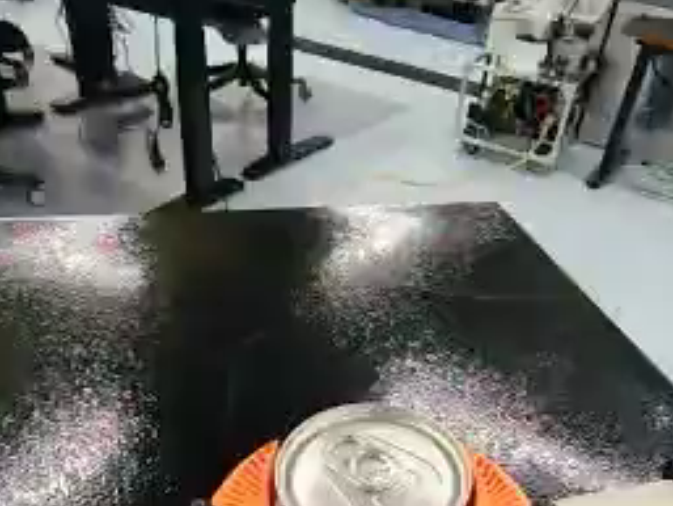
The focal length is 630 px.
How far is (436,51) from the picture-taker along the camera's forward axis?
4812mm

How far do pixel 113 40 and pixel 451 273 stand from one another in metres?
3.49

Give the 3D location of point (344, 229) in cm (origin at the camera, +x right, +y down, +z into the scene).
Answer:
(0.7, -1.7, 54.6)

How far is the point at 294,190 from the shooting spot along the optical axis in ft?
8.46

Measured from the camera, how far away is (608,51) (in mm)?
3112

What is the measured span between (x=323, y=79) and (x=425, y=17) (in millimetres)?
1980

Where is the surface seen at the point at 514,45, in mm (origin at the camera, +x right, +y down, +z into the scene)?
(797, -895, 2956)

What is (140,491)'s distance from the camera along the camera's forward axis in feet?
0.95

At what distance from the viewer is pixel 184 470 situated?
11.89 inches

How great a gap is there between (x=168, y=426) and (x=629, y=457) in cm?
25.4

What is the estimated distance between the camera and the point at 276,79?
2.66 m

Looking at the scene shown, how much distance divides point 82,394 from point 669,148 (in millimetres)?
3335

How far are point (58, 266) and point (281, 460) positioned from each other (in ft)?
1.14

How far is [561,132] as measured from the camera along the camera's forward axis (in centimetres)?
288.3

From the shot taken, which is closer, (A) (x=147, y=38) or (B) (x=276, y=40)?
(B) (x=276, y=40)

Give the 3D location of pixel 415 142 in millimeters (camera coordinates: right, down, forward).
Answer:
(387, -513, 3182)

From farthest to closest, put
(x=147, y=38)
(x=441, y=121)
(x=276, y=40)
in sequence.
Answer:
(x=147, y=38) > (x=441, y=121) > (x=276, y=40)

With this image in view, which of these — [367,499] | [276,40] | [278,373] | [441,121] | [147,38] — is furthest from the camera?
[147,38]

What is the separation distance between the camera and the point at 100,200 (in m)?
2.35

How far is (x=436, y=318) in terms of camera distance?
17.08 inches

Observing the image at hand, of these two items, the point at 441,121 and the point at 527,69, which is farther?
the point at 441,121

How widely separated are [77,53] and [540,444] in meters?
3.37

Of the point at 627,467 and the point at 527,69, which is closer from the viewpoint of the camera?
the point at 627,467
